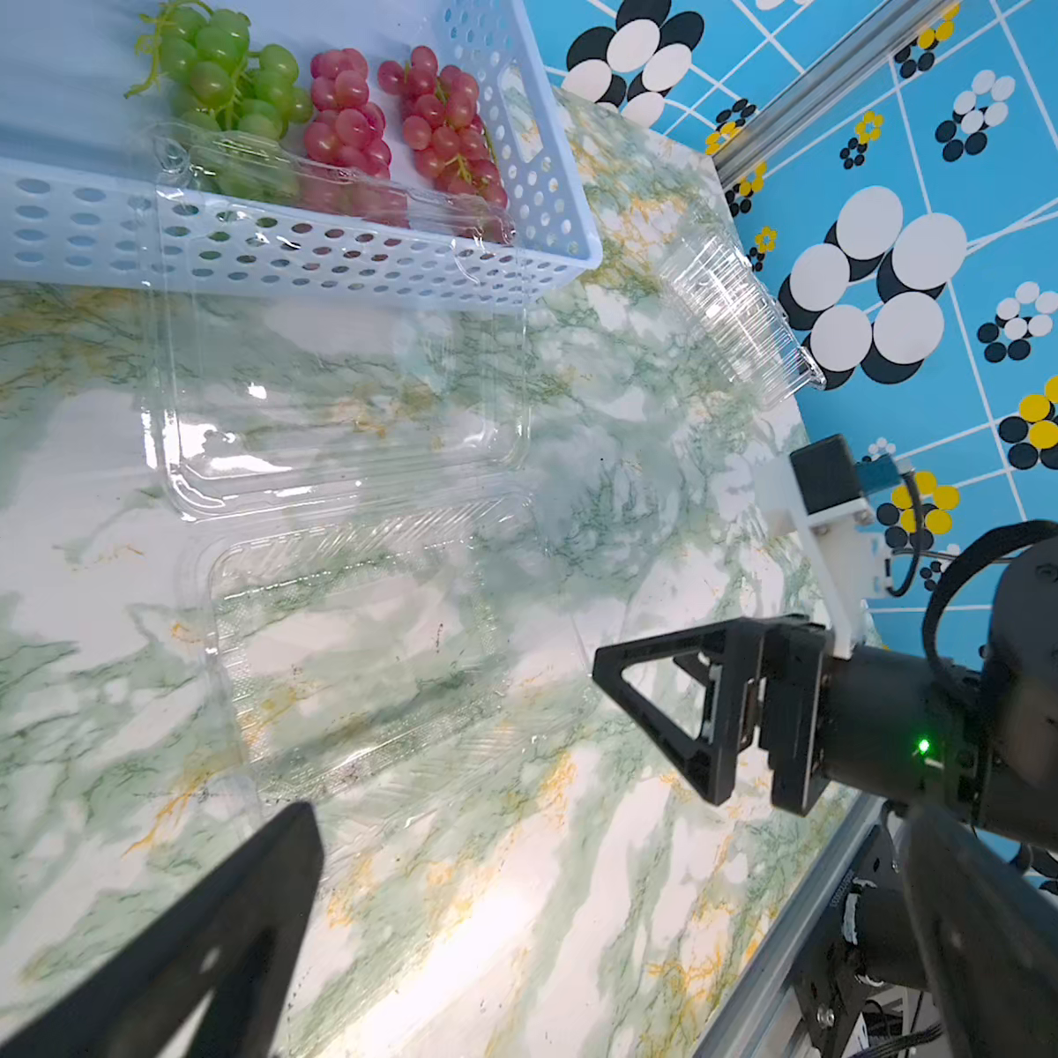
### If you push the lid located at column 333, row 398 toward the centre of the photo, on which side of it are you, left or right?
left

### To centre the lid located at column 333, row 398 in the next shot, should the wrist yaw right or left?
left

